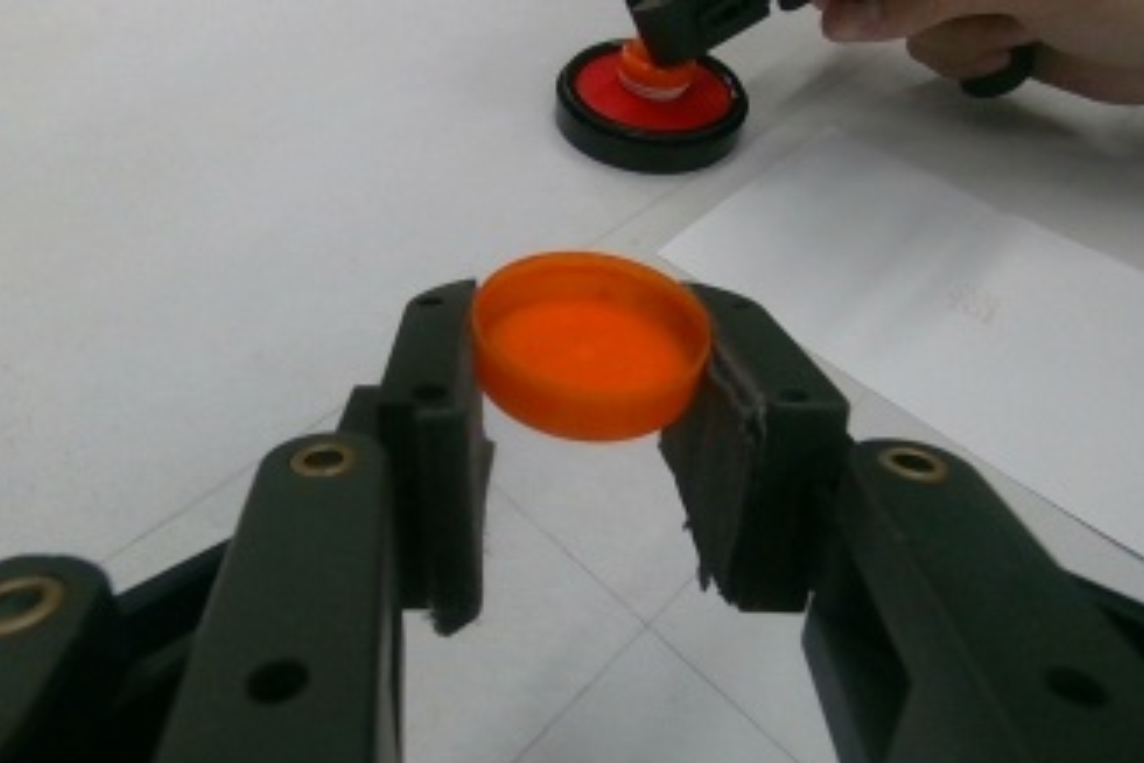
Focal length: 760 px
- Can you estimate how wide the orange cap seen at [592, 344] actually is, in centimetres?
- 3 centimetres.
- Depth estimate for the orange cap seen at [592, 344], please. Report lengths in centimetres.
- 11 centimetres.
